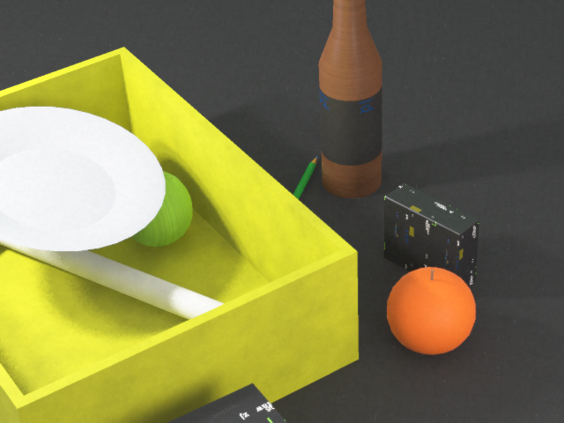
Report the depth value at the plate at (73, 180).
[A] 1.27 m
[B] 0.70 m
A
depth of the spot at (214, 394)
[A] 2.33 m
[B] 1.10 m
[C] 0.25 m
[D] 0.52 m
B
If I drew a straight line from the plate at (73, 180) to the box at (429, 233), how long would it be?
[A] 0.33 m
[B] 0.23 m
A
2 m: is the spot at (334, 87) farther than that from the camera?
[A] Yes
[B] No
B
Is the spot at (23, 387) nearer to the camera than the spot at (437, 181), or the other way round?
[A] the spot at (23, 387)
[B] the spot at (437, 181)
A
